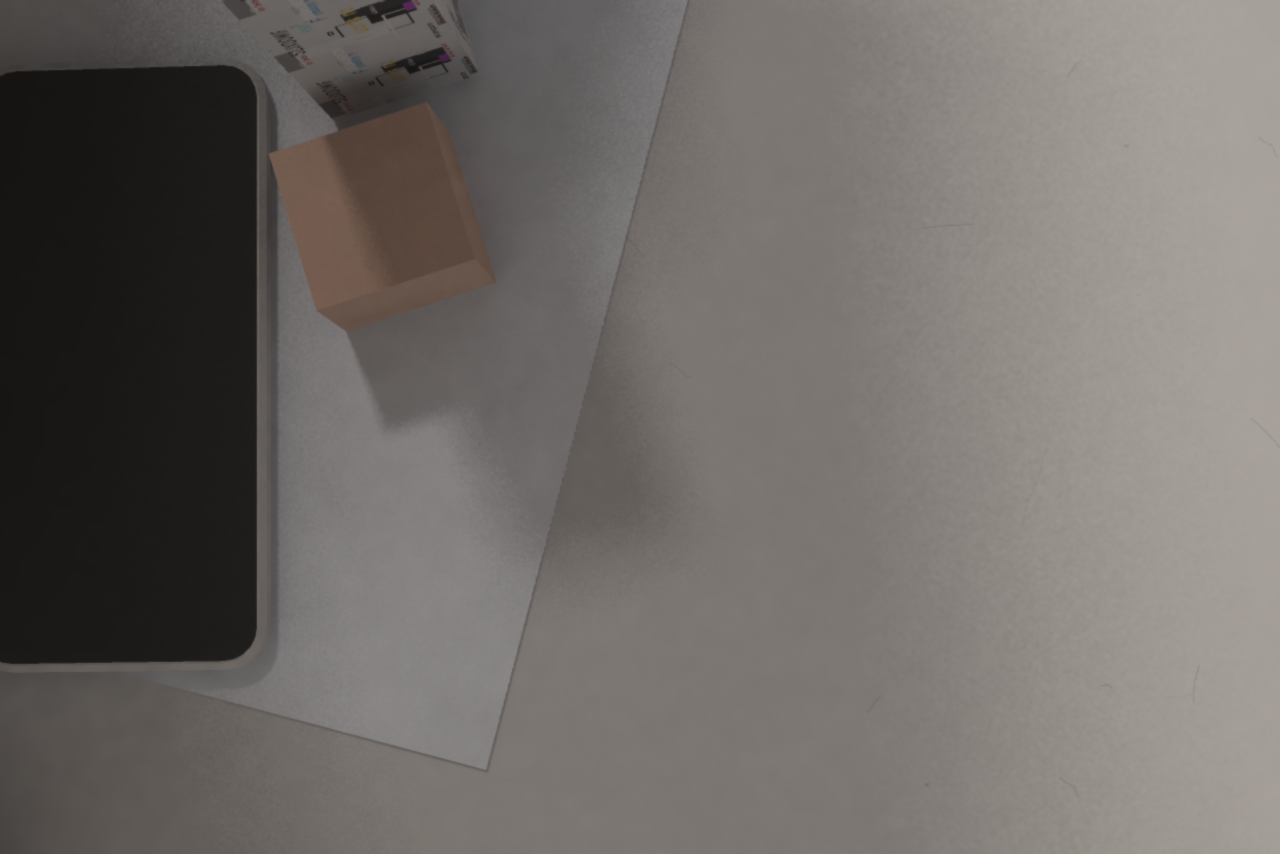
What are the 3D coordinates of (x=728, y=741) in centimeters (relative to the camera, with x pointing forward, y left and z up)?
(71.5, -2.1, -7.4)

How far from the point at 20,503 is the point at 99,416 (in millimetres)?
28

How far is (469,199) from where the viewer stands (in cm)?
72.8

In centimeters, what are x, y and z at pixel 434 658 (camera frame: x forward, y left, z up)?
(72.2, 4.9, -5.5)

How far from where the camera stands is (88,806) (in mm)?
726

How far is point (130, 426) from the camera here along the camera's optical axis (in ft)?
2.377

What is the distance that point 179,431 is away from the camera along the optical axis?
2.374 feet

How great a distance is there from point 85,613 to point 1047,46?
0.266 m

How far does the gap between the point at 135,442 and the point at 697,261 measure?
14.1 centimetres

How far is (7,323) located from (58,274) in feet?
0.056

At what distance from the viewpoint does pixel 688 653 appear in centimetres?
71.8

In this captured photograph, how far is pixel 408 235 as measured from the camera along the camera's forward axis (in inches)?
27.28

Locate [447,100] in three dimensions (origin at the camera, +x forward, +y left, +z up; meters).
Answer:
(0.734, 0.047, 0.079)

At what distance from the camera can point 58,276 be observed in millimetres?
729

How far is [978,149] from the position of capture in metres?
0.724

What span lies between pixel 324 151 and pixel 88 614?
0.125 meters

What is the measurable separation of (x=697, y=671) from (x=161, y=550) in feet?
0.428

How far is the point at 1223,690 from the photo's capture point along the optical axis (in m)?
0.707
